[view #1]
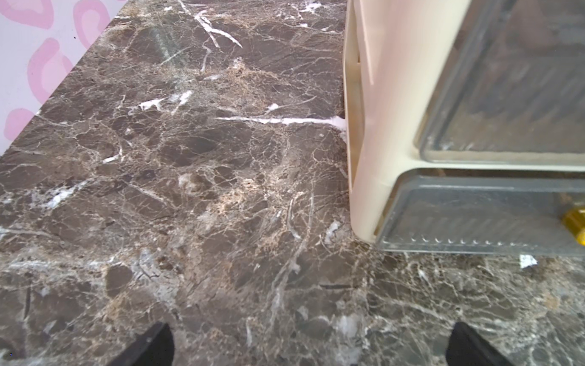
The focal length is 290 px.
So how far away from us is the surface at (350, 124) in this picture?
about 194 mm
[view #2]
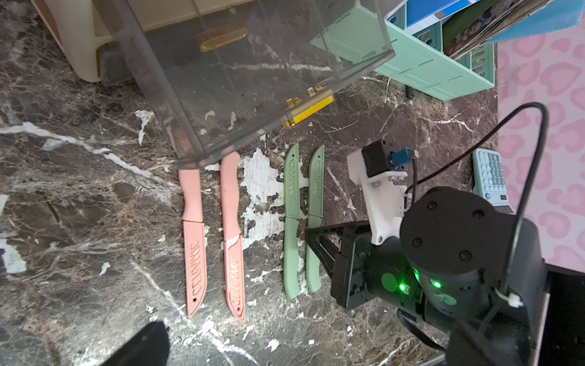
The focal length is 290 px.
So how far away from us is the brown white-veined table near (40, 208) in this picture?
about 228 mm
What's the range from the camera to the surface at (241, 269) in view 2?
about 307 mm
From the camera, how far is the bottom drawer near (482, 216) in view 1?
about 118 mm
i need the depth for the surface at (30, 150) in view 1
about 227 mm
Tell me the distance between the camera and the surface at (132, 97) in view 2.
about 261 mm
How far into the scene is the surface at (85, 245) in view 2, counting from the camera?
about 242 mm
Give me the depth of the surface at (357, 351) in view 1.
about 145 mm
